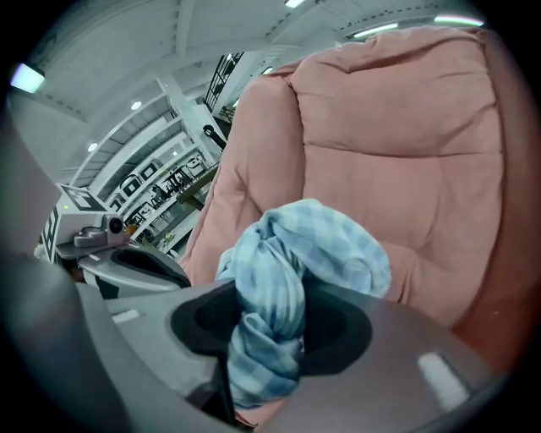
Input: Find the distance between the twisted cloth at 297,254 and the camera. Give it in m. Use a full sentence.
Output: The twisted cloth at 297,254 lies at roughly 0.078 meters from the camera.
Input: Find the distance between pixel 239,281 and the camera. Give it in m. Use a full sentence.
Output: Pixel 239,281 lies at roughly 0.072 meters from the camera.
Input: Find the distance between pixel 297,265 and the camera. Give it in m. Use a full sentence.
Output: Pixel 297,265 lies at roughly 0.079 meters from the camera.
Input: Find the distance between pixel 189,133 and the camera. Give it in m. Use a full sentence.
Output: Pixel 189,133 lies at roughly 1.637 meters from the camera.
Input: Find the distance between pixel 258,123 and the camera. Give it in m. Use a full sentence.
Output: Pixel 258,123 lies at roughly 0.227 meters from the camera.
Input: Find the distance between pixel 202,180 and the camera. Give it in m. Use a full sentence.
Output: Pixel 202,180 lies at roughly 1.002 meters from the camera.
